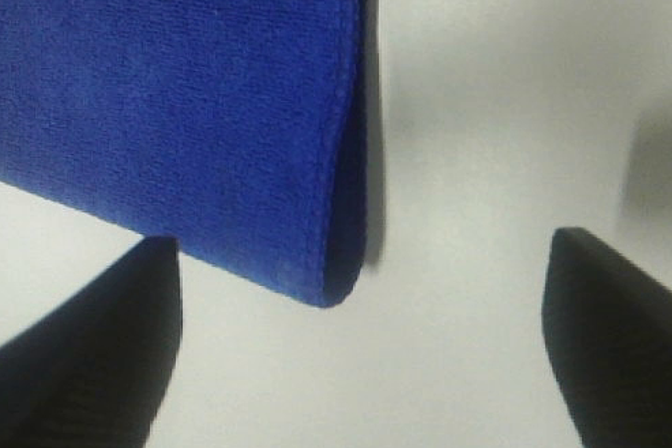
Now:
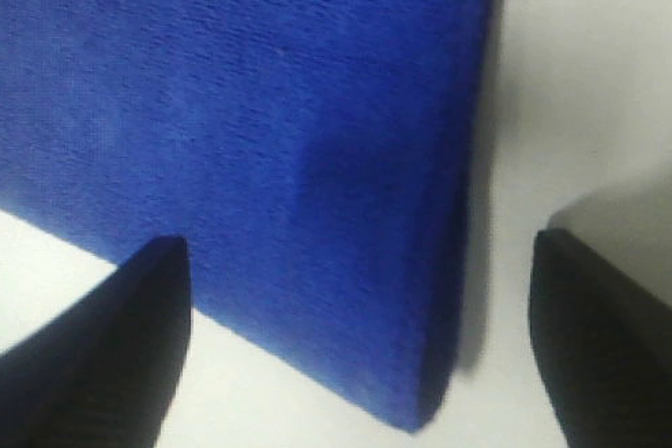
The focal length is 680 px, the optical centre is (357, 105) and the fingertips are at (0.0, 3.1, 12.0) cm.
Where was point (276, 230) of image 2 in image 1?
[215, 161]
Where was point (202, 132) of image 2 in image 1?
[158, 88]
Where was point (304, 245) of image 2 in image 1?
[236, 171]
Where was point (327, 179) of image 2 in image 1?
[255, 113]
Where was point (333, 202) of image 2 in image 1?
[258, 131]
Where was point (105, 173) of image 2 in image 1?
[80, 134]
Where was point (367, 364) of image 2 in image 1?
[283, 255]
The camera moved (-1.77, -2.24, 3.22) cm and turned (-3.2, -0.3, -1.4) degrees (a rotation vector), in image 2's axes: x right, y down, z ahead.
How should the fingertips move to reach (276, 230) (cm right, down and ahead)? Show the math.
Same point in image 1: (215, 161)
Lens distortion: small
With the camera's turn undone = (215, 161) rotated by (3.2, 0.3, 1.4) degrees = (218, 119)
Shift in y = 119 − 230 = -111 px
Pixels from centre = 119 − 105 = 14 px
Depth = (focal length × move down − pixels from centre × move ahead) / shift = (680 × (-2.24) − 14 × 3.22) / (-111) = (-1523.2 − 45.08) / (-111) = -1568.28 / (-111) = 14.1 cm
Right of the camera = (x − centre x) × depth / focal length = (276 − 357) × 14.1 / 680 = -1.7 cm
Down from the camera = (y − centre y) × depth / focal length = (230 − 105) × 14.1 / 680 = 2.6 cm
Offset = (right, down, depth) − fingertips = (-1.7, 2.6, 14.1) − (0.0, 3.1, 12.0) = (-1.7, -0.5, 2.1) cm
Would closing now pinch that exact spot? no
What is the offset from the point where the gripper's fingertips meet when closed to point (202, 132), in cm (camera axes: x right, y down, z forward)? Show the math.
Same point in image 1: (158, 88)
Lens distortion: small
With the camera's turn undone = (158, 88) rotated by (3.2, 0.3, 1.4) degrees = (162, 45)
Shift in y = 45 − 132 = -87 px
Pixels from centre = 45 − 105 = -60 px
Depth = (focal length × move down − pixels from centre × move ahead) / shift = (680 × (-2.24) − (-60) × 3.22) / (-87) = (-1523.2 − (-193.2)) / (-87) = -1330 / (-87) = 15.3 cm
Right of the camera = (x − centre x) × depth / focal length = (202 − 357) × 15.3 / 680 = -3.5 cm
Down from the camera = (y − centre y) × depth / focal length = (132 − 105) × 15.3 / 680 = 0.6 cm
Offset = (right, down, depth) − fingertips = (-3.5, 0.6, 15.3) − (0.0, 3.1, 12.0) = (-3.5, -2.5, 3.3) cm
Would closing now pinch that exact spot? no
